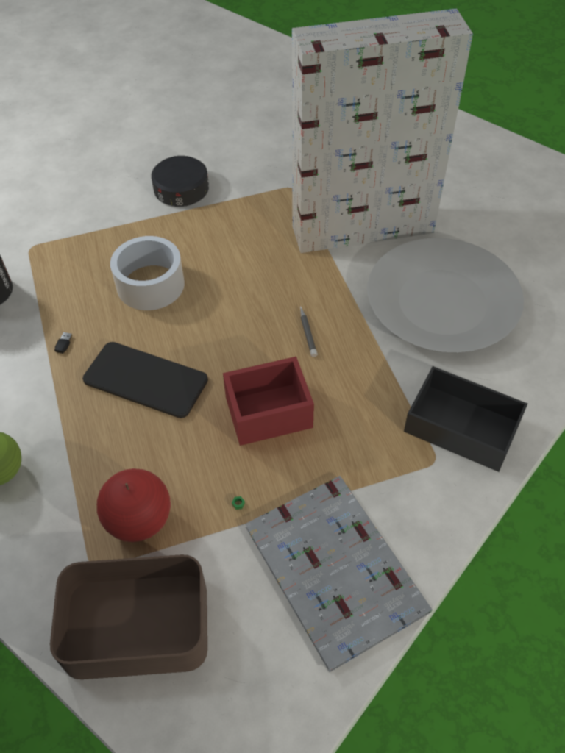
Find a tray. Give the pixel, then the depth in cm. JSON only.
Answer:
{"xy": [465, 418], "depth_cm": 93.2}

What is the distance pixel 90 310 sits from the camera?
1047mm

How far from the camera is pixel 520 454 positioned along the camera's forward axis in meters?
0.91

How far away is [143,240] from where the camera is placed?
1.06 metres

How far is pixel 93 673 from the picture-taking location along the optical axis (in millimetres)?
745

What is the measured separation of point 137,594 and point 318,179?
22.02 inches

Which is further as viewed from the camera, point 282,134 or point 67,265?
point 282,134

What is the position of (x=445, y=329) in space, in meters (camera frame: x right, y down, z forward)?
(0.213, -0.061, 1.014)

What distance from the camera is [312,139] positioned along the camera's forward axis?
0.95m

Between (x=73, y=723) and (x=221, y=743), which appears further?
(x=73, y=723)

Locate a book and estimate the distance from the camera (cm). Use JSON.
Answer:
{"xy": [337, 572], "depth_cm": 81.2}

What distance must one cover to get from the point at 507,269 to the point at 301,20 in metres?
2.25

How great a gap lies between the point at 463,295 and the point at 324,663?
0.53 metres

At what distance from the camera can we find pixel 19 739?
1445 millimetres

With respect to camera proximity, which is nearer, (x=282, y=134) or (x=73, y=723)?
(x=282, y=134)

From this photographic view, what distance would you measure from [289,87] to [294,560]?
88.0 cm

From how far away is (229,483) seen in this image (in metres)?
0.89

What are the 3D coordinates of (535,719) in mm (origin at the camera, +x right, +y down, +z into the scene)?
(476, 645, 1455)

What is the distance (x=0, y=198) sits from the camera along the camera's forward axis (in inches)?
46.73
